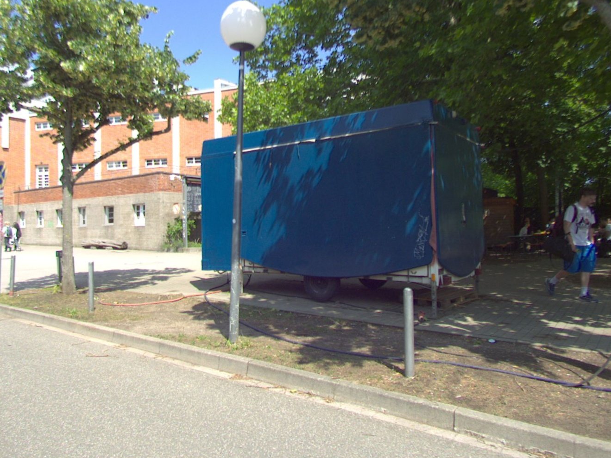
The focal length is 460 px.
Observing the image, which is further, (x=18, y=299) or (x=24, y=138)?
(x=24, y=138)

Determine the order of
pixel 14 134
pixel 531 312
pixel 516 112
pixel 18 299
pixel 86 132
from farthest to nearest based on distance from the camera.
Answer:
pixel 14 134
pixel 516 112
pixel 86 132
pixel 18 299
pixel 531 312

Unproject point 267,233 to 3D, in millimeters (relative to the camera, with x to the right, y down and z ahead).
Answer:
(-670, 67, 8202)

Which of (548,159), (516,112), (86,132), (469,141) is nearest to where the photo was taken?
(469,141)

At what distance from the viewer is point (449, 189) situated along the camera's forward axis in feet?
22.6

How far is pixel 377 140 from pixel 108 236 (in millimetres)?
23150

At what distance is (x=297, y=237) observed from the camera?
784 cm

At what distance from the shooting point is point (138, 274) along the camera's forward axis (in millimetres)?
14392

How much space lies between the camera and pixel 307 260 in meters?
7.73

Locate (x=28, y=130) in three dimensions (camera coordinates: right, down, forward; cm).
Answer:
(-2211, -767, 3434)

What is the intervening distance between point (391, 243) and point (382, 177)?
952 mm

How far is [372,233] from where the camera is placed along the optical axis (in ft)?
23.4

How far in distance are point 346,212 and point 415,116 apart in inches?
66.7

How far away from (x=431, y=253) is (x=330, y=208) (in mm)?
1685

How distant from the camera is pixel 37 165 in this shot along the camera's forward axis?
34337 millimetres

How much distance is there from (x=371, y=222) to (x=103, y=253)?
23.0 meters

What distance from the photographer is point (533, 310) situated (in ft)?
24.7

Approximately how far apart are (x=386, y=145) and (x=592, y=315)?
3663 mm

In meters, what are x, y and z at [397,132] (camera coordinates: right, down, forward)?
(1.32, -1.36, 6.91)

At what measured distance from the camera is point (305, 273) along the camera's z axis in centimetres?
778

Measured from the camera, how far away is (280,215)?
8.05 metres

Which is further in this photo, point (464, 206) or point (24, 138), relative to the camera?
point (24, 138)
